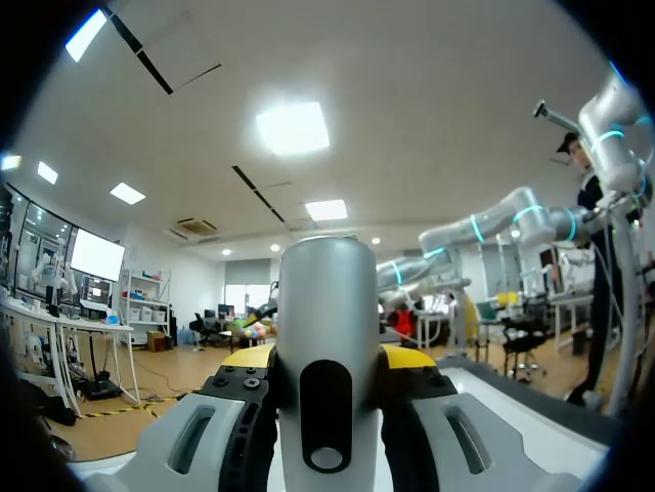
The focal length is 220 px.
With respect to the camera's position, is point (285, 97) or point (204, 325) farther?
point (204, 325)

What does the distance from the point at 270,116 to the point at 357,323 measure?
200.5cm

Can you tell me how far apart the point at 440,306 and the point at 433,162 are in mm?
3328

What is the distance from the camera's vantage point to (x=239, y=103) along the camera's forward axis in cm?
144.9

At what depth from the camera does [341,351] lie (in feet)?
0.263

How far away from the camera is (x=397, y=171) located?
8.477 feet

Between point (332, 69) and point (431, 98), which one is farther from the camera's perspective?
point (431, 98)

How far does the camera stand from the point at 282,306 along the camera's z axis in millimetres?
93

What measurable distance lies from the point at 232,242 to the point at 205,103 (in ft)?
11.576

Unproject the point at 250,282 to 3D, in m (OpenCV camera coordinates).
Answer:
(-2.215, 0.774, 5.516)

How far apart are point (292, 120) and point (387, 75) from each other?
0.925 m

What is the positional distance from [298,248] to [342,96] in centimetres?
196.0

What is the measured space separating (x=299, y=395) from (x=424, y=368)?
0.053 meters

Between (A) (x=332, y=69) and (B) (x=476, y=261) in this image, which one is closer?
(A) (x=332, y=69)

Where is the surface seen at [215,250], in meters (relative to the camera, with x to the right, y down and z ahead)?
(-2.960, -0.076, 4.924)

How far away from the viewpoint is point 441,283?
70.52 inches

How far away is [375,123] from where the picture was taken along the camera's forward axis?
71.95 inches

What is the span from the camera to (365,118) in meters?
1.763

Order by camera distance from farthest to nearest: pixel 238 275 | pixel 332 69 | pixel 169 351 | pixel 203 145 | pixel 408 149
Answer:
pixel 238 275 → pixel 169 351 → pixel 408 149 → pixel 203 145 → pixel 332 69

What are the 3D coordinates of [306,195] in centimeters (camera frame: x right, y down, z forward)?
(-38.6, -86.1, 311.5)

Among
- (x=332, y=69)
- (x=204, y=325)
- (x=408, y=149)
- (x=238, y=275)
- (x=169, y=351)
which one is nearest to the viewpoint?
(x=332, y=69)

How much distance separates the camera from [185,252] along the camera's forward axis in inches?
180.95

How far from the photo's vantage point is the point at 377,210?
364.0 centimetres
